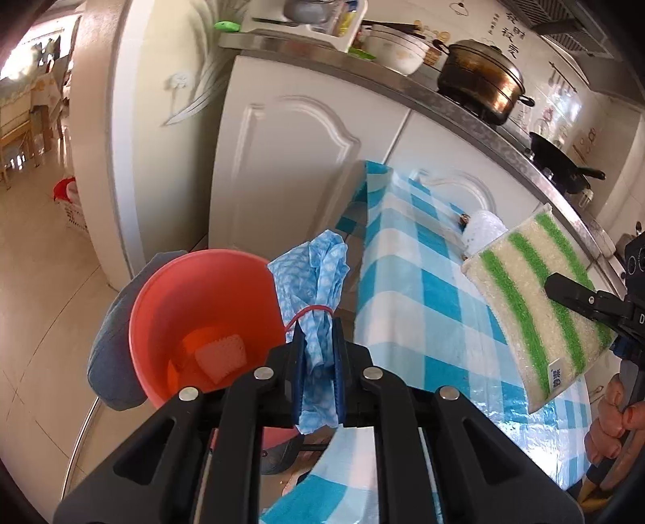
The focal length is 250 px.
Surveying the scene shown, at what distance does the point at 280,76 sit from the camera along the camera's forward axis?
0.41 metres

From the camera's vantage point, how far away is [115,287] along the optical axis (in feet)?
2.07

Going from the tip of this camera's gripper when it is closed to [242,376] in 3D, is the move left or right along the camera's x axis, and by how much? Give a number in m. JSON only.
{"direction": "left", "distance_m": 0.025}

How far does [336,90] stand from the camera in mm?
414

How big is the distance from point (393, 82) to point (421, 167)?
198 mm

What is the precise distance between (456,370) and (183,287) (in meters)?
0.32

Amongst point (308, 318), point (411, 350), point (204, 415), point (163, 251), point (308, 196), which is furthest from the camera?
point (163, 251)

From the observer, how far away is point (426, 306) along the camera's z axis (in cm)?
22.1

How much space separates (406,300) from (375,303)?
0.03 meters

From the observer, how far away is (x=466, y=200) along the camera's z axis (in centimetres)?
49.6

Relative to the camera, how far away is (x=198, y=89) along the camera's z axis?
1.439ft

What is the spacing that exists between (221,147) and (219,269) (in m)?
0.41

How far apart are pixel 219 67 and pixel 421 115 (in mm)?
501

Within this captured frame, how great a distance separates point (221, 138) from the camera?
1.727ft

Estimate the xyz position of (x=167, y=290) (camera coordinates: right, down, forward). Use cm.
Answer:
(-18.0, 3.3, 25.4)

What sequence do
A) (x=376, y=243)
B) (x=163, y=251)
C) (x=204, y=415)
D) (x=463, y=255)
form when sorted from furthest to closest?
(x=163, y=251)
(x=463, y=255)
(x=376, y=243)
(x=204, y=415)

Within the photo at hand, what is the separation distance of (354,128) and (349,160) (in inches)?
2.91

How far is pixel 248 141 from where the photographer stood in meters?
0.52

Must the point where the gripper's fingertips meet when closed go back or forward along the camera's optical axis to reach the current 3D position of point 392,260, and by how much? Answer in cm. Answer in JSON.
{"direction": "forward", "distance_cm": 12.6}

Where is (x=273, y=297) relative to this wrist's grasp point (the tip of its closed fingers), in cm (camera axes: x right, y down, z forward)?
(-5.9, 1.0, 18.9)

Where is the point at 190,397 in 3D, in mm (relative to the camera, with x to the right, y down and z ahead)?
(-40, 42, 62)

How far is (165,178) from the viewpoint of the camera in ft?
1.70

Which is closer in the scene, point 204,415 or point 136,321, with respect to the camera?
point 204,415

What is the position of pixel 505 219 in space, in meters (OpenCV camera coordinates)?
(0.476, -0.112, 0.491)

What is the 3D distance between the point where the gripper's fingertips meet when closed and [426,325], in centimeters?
12.3

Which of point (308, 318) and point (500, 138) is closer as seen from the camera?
point (308, 318)

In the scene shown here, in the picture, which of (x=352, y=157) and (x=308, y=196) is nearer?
(x=352, y=157)
